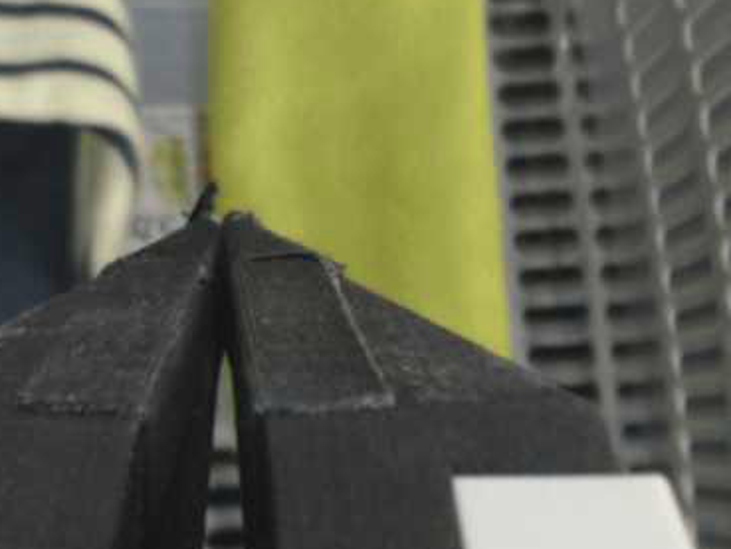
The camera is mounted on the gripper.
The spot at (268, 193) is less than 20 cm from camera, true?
No
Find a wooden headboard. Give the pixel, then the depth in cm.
I can't answer that: there isn't a wooden headboard in the photo.
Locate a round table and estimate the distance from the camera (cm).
The camera can't see the round table from here.
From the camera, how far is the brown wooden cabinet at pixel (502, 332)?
There isn't a brown wooden cabinet in this view.
